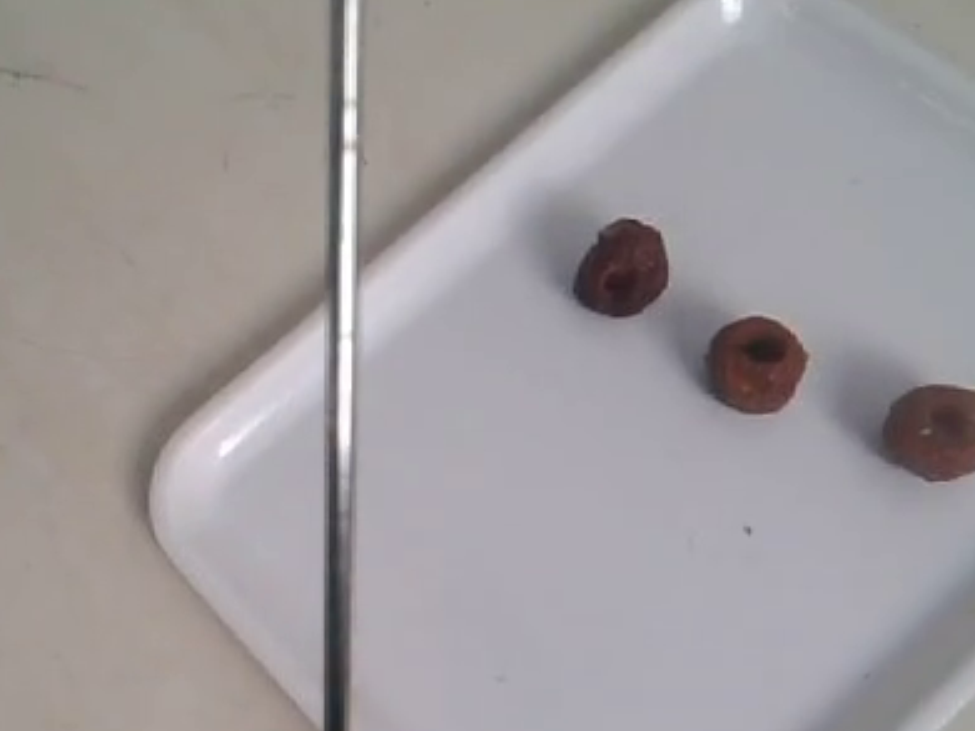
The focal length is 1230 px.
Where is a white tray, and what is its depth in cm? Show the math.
Location: (664, 624)
Endpoints: (464, 189), (963, 701)
Size in pixels = √((963 − 464)² + (701 − 189)²) = 715 px
Actual size ≈ 19.5 cm
Distance = focal length × actual size ÷ size in pixels = 1230 × 19.5 ÷ 715 = 33.5 cm
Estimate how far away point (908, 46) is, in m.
0.367
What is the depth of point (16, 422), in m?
0.380
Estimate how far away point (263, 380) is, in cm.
35.9
